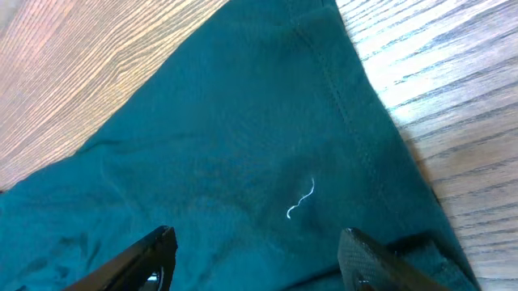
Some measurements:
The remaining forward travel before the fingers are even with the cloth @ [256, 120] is 0.10 metres.
